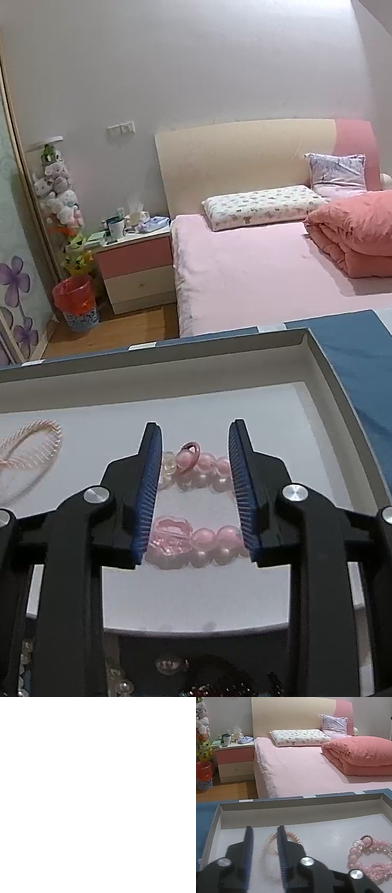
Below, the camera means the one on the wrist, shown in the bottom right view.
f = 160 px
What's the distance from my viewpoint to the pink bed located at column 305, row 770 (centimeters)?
The depth is 122.5 cm.
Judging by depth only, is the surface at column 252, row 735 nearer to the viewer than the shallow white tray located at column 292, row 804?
Nope.
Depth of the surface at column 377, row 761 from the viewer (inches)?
That's 45.0 in.
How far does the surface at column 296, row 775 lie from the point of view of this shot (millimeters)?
Roughly 1144 mm.
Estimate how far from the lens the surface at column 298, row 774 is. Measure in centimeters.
I'd say 116.3 cm.
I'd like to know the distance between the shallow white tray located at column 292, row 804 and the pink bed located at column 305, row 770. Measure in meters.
About 0.977 m, straight-line.
